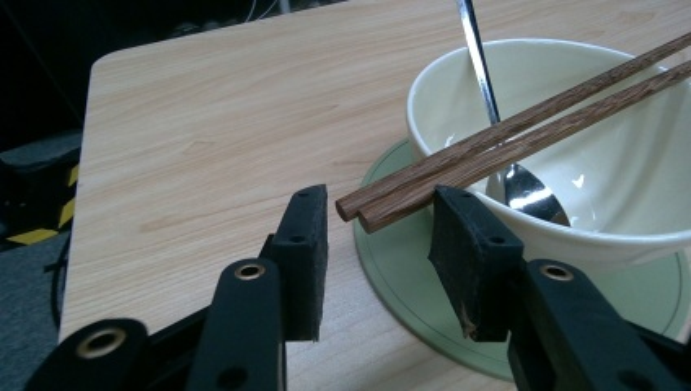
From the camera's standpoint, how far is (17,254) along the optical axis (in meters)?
0.961

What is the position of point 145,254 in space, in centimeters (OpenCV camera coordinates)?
(-10.6, 3.1, 18.7)

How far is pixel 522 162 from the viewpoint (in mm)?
195

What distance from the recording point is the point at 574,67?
0.173 meters

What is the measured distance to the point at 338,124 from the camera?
0.250m

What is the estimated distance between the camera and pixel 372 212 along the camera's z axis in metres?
0.095

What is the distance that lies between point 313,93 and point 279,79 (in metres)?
0.038

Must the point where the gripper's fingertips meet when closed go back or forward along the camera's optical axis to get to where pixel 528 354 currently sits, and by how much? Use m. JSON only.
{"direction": "back", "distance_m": 0.045}

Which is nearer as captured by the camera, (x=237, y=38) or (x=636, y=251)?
(x=636, y=251)

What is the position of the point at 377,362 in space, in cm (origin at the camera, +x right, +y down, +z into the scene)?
(1.3, 7.0, 14.7)

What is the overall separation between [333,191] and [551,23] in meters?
0.289

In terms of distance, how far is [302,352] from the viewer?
5.95 inches

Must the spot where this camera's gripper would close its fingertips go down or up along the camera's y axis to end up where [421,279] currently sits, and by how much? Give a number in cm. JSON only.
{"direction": "down", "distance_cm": 3.2}

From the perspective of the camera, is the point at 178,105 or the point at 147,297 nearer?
the point at 147,297

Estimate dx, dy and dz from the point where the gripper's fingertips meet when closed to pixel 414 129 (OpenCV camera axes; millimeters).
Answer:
(16, -32, 20)

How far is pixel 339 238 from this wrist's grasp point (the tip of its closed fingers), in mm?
77

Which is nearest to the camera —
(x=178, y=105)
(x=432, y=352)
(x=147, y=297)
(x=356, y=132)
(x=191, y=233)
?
(x=432, y=352)

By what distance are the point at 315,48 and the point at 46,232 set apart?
42.54 inches

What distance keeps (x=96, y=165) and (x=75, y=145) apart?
4.329 feet

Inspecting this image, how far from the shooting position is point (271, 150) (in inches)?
9.27

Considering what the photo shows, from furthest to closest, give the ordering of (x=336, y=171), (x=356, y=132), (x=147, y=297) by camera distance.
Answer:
(x=356, y=132)
(x=336, y=171)
(x=147, y=297)

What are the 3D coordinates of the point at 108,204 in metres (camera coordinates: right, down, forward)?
(-0.142, 0.005, 0.210)

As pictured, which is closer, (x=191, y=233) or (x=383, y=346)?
(x=383, y=346)

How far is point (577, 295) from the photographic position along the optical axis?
62 mm

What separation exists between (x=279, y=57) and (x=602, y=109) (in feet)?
0.856

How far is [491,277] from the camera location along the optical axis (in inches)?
2.88

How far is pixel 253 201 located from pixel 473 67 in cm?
13.9
